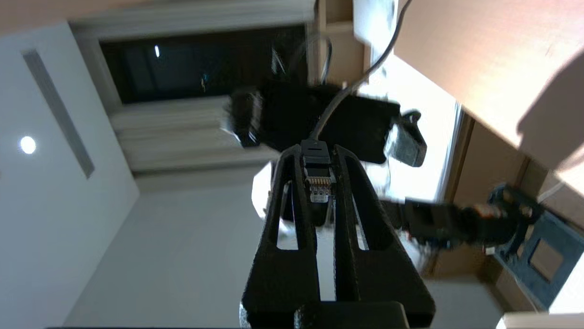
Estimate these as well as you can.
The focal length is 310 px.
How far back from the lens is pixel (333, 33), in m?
About 2.249 metres from the camera.
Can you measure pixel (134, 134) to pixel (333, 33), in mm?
They're about 1777 millimetres apart.
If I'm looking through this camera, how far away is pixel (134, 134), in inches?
Around 100.9 inches.
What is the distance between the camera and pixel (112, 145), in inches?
Close to 96.0 inches.
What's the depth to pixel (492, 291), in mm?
It's roughly 1789 millimetres from the lens.
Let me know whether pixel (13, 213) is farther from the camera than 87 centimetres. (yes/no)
yes
